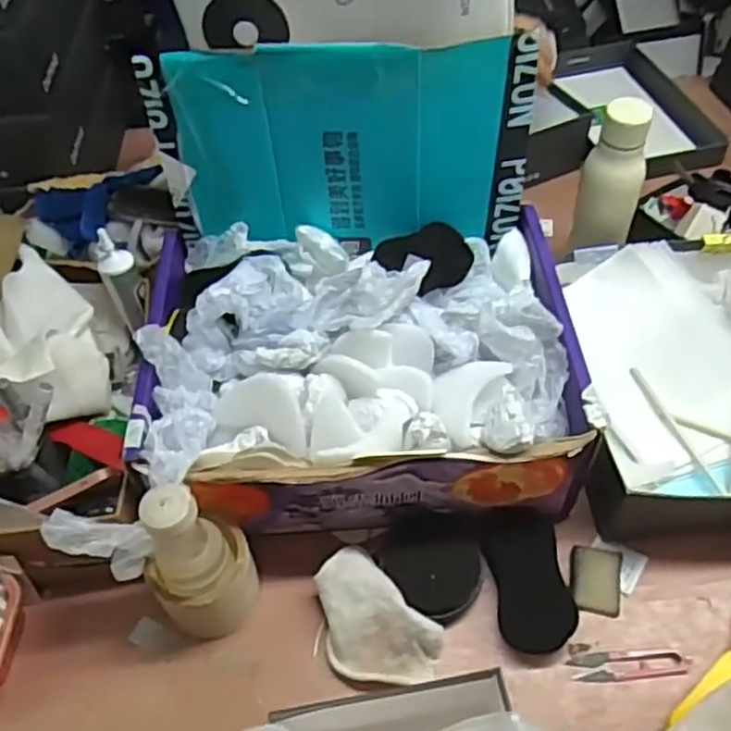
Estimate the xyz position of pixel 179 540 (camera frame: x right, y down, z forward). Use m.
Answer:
(-0.148, 0.139, 0.576)

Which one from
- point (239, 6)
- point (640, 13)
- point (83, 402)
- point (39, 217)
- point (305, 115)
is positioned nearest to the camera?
point (239, 6)

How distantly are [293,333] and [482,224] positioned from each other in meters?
0.25

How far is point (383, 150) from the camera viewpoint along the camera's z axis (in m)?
0.70

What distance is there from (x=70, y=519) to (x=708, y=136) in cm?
98.0

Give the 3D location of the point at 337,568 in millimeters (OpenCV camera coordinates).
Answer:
(-25, 182, 653)

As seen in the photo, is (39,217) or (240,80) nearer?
(240,80)

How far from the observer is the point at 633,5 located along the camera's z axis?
2159mm

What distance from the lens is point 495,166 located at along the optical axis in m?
0.72

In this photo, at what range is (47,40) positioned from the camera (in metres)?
0.89

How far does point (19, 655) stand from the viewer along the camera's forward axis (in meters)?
0.66

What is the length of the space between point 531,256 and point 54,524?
515 millimetres

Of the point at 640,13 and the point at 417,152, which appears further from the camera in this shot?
the point at 640,13

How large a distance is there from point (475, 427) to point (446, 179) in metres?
0.26

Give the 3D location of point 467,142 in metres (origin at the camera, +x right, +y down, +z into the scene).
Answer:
(0.098, -0.214, 0.698)

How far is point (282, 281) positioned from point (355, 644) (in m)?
0.34

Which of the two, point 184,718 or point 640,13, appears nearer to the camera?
point 184,718

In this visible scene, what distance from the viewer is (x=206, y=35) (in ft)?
2.05

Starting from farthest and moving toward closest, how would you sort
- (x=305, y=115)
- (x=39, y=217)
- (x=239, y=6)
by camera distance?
(x=39, y=217) → (x=305, y=115) → (x=239, y=6)

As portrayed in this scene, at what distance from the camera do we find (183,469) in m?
0.58

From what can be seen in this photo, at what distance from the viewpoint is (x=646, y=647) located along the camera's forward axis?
63.4cm

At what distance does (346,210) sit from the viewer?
75.3cm

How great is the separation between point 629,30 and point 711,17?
0.22 metres
